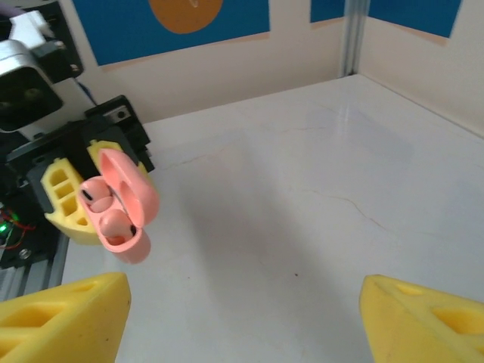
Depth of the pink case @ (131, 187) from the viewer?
15.3 cm

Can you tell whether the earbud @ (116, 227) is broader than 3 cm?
no

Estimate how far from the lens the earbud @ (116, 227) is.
15.7 cm

